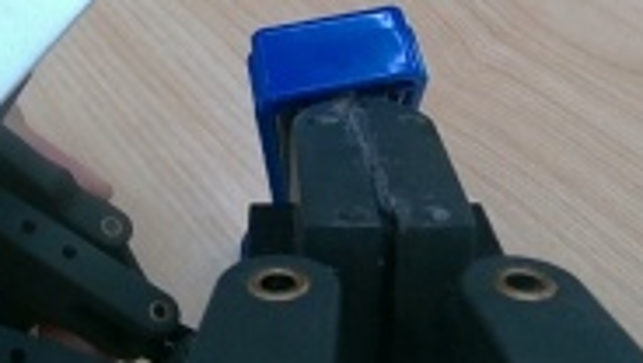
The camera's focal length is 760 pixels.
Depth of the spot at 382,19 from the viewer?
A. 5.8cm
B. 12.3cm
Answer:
B.
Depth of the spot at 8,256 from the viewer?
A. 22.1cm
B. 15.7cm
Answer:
B.
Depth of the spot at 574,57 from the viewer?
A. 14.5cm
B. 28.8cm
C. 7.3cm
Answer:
B.
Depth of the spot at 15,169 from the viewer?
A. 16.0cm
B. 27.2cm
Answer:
A.
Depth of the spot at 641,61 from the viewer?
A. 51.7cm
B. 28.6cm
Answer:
B.
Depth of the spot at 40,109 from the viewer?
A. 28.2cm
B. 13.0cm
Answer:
A.
